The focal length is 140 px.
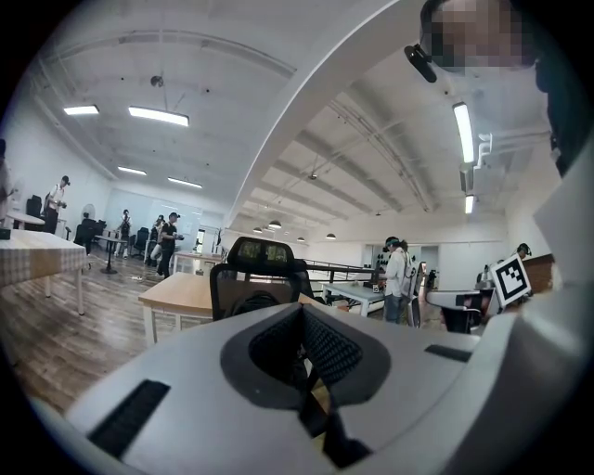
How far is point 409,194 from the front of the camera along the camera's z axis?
13.471 feet

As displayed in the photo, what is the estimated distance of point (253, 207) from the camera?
6.643 m

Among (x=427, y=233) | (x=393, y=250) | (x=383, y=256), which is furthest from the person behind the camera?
(x=383, y=256)

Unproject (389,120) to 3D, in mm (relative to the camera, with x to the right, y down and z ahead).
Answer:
(1530, -1988, 1746)

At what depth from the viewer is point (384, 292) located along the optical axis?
1671 millimetres

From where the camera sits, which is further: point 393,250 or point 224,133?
point 224,133

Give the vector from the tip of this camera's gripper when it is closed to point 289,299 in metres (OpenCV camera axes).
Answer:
(-0.073, 0.329, 0.692)

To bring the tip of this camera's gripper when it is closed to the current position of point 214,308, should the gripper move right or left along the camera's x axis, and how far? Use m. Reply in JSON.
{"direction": "left", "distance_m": 0.444}

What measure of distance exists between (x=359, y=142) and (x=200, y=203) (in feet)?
19.287

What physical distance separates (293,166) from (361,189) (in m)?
2.529

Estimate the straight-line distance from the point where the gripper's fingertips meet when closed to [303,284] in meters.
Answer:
1.819

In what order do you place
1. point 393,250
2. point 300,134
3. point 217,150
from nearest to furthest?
point 393,250, point 300,134, point 217,150

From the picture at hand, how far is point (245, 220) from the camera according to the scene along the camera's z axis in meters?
6.838

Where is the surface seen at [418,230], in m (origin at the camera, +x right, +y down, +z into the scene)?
(5.010, -0.231, 4.923)

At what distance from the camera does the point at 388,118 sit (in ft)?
5.642

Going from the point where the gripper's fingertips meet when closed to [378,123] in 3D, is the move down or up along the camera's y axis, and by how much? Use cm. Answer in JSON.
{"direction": "up", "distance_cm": 193.5}

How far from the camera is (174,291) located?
68.9cm

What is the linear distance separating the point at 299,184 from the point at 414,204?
4683 millimetres

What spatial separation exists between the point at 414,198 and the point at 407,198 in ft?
0.870

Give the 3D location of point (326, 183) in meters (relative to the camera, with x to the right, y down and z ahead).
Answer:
(0.929, -1.864, 4.725)

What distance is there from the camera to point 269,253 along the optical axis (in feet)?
2.549

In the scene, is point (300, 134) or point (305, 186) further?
point (305, 186)

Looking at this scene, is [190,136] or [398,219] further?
[398,219]

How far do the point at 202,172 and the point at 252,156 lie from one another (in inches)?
99.69

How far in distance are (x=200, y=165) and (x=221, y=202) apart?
168.2 cm

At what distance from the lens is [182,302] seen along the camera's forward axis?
0.591 metres

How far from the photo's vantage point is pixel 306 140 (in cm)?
275.3
